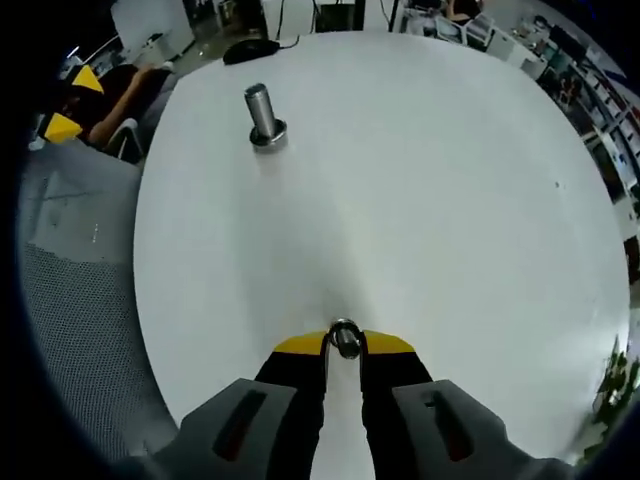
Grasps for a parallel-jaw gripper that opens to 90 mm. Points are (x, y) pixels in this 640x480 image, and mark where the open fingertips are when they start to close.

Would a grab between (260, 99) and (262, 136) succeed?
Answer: Yes

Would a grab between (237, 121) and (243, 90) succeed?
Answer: No

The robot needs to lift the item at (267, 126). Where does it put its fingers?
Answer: [[231, 128], [296, 107]]

